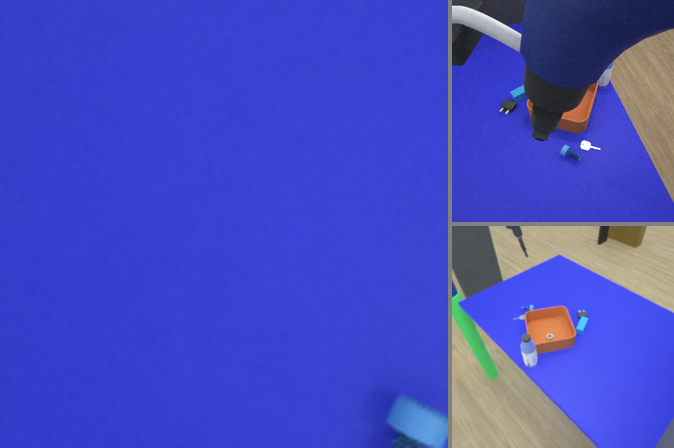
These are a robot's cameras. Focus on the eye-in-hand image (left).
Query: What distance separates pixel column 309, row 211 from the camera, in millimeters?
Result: Maybe 405 mm.
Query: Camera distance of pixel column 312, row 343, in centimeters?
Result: Estimated at 40.2 cm.
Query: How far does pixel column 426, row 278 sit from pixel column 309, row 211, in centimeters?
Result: ~7.1 cm
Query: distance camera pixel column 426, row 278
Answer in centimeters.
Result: 40.1 cm, roughly.
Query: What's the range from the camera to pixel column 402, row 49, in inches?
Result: About 16.0 in.
